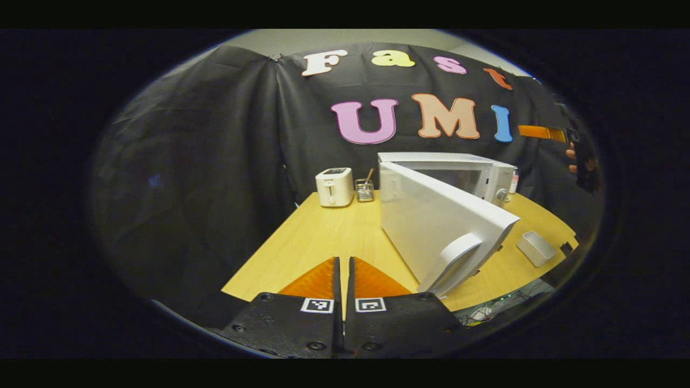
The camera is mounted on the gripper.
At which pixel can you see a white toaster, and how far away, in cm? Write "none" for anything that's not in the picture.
(334, 186), 67.7 cm
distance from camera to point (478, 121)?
The depth is 59.5 cm.
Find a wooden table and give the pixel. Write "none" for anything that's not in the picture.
(324, 237)
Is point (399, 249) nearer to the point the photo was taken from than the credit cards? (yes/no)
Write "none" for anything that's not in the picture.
none
